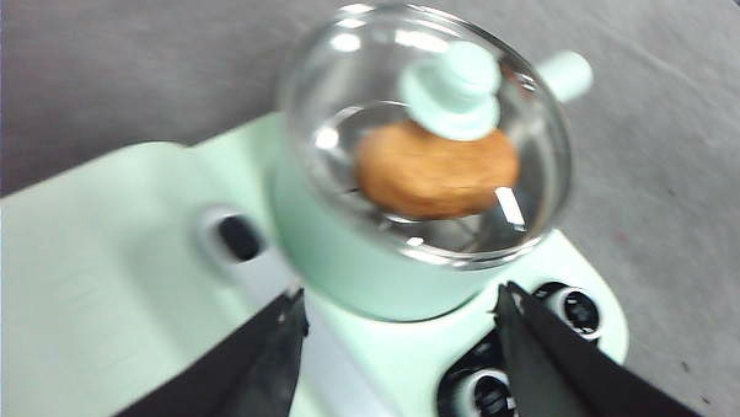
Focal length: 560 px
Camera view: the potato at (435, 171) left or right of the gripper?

For alignment with the potato at (435, 171), the direction of travel is right.

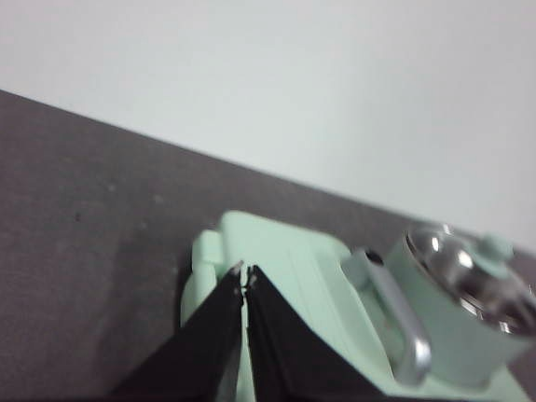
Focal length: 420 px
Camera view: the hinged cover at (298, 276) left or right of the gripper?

For alignment with the hinged cover at (298, 276), the direction of travel is right.

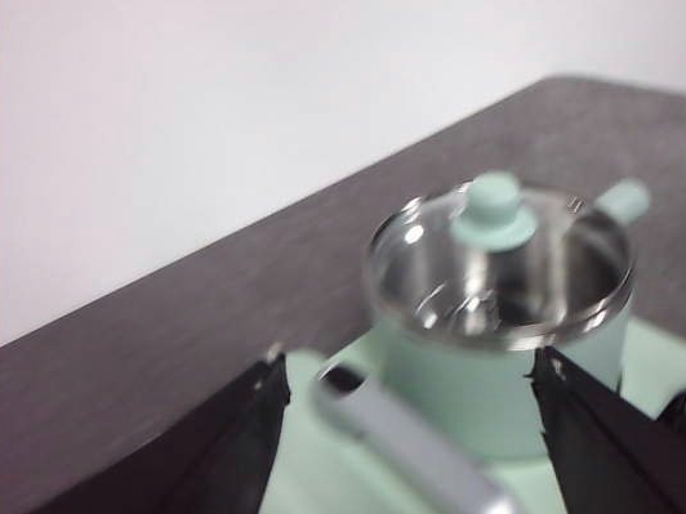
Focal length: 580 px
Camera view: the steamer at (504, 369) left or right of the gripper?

For alignment with the steamer at (504, 369), the direction of travel is right.

